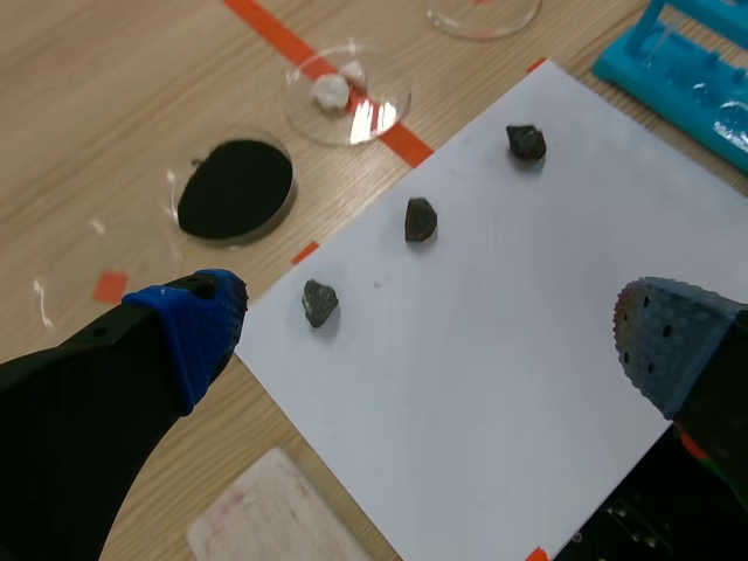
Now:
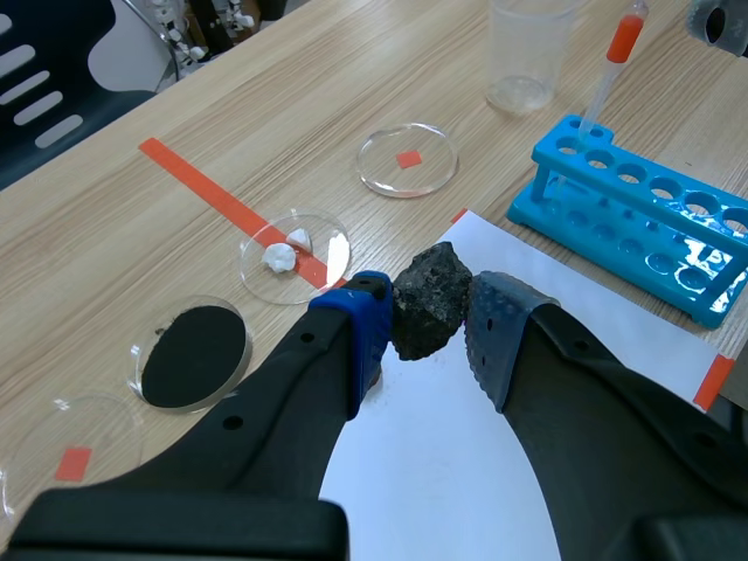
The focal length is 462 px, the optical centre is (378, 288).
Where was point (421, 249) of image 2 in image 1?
[488, 102]
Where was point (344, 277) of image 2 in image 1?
[400, 122]
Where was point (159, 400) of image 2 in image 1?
[197, 230]
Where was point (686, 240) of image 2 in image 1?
out of view
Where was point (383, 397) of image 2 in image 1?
[439, 251]
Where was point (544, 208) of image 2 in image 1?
[638, 64]
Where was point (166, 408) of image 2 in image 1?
[205, 239]
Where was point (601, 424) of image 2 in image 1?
on the gripper
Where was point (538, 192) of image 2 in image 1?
[635, 43]
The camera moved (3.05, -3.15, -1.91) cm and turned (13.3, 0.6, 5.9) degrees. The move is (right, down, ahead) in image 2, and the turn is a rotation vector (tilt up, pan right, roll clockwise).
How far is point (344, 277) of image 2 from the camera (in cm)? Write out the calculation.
Match in image 1: (400, 122)
Lens distortion: small
With the camera's turn undone = (400, 122) rotated by (-13.3, -0.6, -5.9) degrees = (383, 234)
Disparity in y = 234 - 277 = -43 px
Pixels from centre = 234 - 288 = -54 px
Depth = (focal length * move down - pixels from centre * move ahead) / disparity = (462 * (-3.15) - (-54) * (-1.91)) / (-43) = (-1455.3 - 103.14) / (-43) = -1558.44 / (-43) = 36.2 cm
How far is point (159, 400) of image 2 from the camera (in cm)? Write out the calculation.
Match in image 1: (197, 230)
Lens distortion: small
With the camera's turn undone = (197, 230) rotated by (-13.3, -0.6, -5.9) degrees = (191, 357)
Disparity in y = 357 - 400 = -43 px
Pixels from centre = 357 - 288 = 69 px
Depth = (focal length * move down - pixels from centre * move ahead) / disparity = (462 * (-3.15) - 69 * (-1.91)) / (-43) = (-1455.3 - (-131.79)) / (-43) = -1323.51 / (-43) = 30.8 cm
